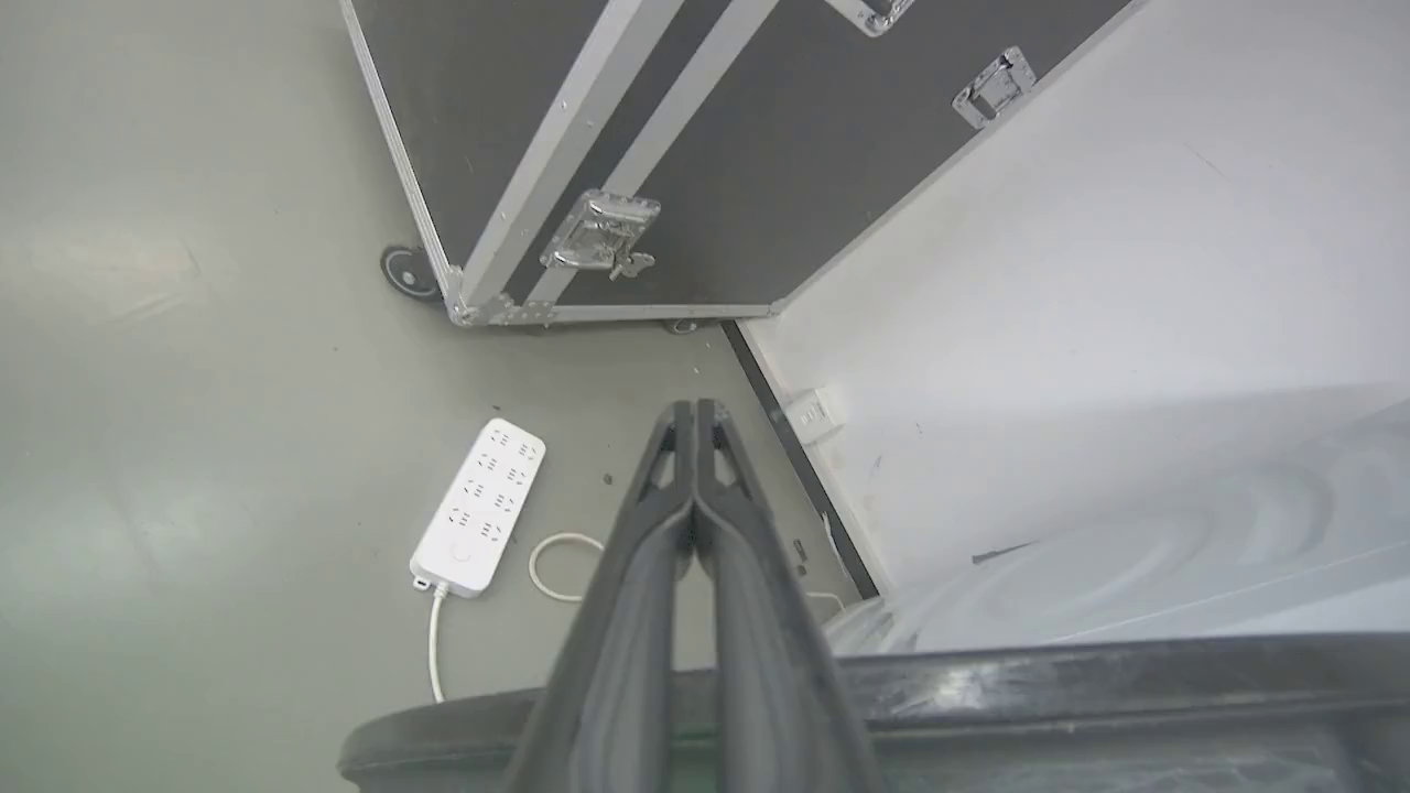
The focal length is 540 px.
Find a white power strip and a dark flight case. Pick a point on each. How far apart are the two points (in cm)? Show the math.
White power strip: at (480, 507), depth ≈ 72.7 cm
Dark flight case: at (716, 165), depth ≈ 78.1 cm
Difference in the image plane ≈ 58.3 cm
Depth difference = 78.1 − 72.7 = 5.4 cm
Distance = √(difference in the image plane² + depth difference²) = √(58.3² + 5.4²) = 58.5 cm
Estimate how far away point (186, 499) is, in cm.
54.8
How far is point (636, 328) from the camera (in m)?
1.20
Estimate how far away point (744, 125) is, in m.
0.74
